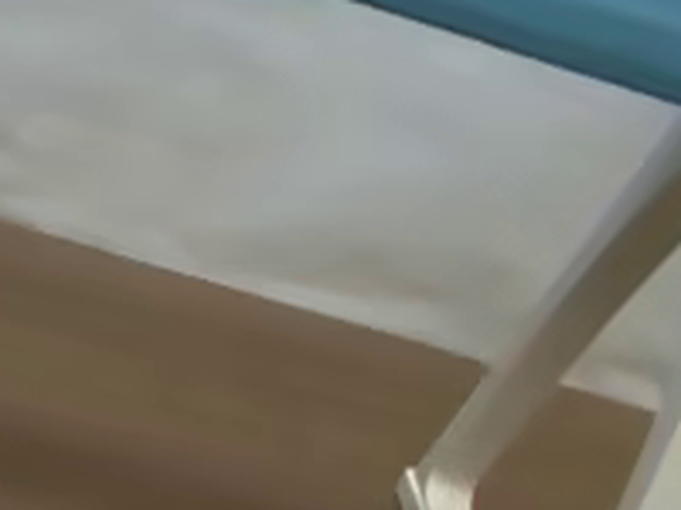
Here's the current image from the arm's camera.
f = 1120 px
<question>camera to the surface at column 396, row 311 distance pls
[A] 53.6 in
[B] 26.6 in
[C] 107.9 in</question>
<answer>[B] 26.6 in</answer>
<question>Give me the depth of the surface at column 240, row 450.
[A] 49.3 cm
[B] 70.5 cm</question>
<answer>[A] 49.3 cm</answer>
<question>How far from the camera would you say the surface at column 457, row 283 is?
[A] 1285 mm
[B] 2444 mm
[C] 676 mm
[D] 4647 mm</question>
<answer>[C] 676 mm</answer>
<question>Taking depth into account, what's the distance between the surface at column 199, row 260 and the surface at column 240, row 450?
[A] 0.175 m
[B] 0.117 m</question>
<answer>[A] 0.175 m</answer>
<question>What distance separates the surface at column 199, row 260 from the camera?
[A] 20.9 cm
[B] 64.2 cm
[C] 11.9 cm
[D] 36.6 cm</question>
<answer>[B] 64.2 cm</answer>
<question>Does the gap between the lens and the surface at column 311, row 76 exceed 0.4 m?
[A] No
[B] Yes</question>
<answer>[B] Yes</answer>
